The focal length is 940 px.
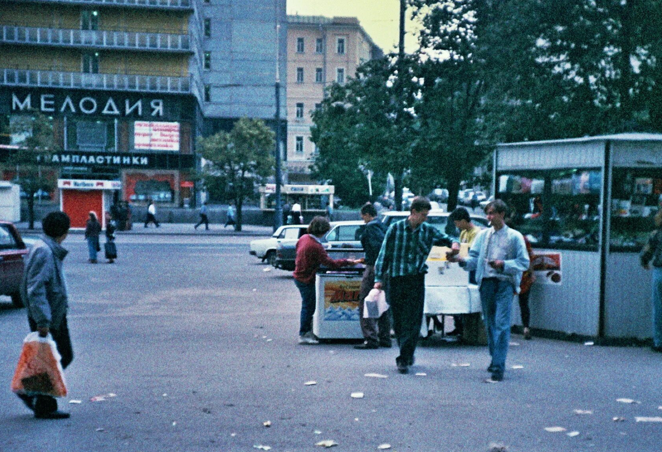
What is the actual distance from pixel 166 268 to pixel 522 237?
18.5 m

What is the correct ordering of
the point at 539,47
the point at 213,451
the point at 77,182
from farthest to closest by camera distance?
the point at 77,182
the point at 539,47
the point at 213,451

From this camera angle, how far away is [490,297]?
1013cm

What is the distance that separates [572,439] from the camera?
702cm

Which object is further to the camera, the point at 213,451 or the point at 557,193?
the point at 557,193

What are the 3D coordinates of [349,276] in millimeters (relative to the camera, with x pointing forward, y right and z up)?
(12654, 247, -678)

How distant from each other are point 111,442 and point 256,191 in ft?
182

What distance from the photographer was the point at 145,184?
216ft

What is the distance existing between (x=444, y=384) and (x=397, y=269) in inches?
51.9

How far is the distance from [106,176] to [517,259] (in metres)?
57.1

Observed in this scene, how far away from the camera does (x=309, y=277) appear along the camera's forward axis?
12.7m

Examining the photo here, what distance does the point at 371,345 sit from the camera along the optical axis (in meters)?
12.3

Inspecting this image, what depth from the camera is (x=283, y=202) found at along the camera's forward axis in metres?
72.1

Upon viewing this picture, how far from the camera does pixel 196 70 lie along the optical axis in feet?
235

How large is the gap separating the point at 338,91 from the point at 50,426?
24428mm

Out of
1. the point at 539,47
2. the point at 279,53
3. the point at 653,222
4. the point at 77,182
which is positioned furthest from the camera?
the point at 279,53

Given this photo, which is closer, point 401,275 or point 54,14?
point 401,275

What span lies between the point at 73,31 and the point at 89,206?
1230 cm

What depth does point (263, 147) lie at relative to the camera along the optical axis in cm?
6149

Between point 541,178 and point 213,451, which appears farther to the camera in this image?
point 541,178

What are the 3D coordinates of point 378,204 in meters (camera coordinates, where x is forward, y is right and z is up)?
(64.28, 3.25, 1.47)

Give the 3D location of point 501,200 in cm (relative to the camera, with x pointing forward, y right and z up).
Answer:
(1177, 214, 32)

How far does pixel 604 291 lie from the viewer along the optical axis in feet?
41.5
